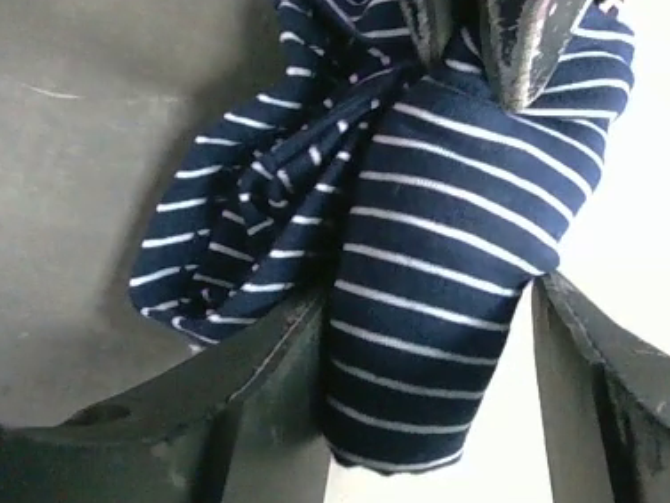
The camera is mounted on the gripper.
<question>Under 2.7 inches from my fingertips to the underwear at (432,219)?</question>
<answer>Yes.</answer>
